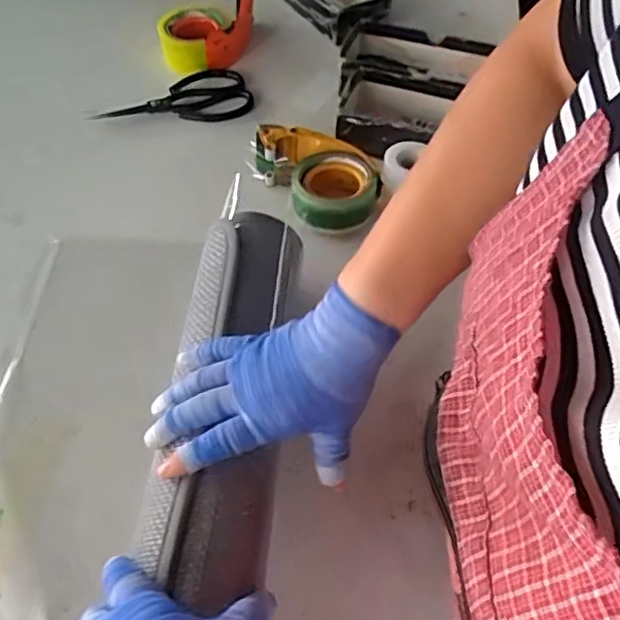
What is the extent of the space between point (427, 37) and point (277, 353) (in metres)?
0.595

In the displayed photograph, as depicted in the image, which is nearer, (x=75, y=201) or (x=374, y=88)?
(x=374, y=88)

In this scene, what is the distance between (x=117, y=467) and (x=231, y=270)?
198 mm

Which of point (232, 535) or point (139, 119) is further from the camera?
point (139, 119)

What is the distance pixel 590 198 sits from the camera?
24.1cm

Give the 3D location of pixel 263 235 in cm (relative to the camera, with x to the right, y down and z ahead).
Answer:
(-4.4, -7.1, 58.5)

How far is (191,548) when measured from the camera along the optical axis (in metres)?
0.399

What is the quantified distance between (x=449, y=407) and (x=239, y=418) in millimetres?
175

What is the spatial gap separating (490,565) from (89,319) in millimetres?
483

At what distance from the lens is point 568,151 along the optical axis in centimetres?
27.1

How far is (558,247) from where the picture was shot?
235 millimetres

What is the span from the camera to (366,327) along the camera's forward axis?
0.404 m

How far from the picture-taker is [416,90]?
813 mm

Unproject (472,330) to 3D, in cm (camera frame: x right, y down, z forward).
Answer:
(8.0, 1.0, 30.2)

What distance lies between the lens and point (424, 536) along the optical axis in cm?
49.4

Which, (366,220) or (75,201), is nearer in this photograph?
(366,220)

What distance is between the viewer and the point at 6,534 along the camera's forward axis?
0.497 metres

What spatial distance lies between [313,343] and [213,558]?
154 mm

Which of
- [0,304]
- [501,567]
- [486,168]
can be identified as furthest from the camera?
[0,304]

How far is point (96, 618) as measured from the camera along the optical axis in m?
0.366

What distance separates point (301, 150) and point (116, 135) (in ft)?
0.872

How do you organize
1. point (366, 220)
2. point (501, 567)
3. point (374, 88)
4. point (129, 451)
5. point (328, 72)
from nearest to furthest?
point (501, 567) → point (129, 451) → point (366, 220) → point (374, 88) → point (328, 72)

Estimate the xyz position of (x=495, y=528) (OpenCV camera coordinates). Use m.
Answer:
(0.075, 0.089, 0.250)
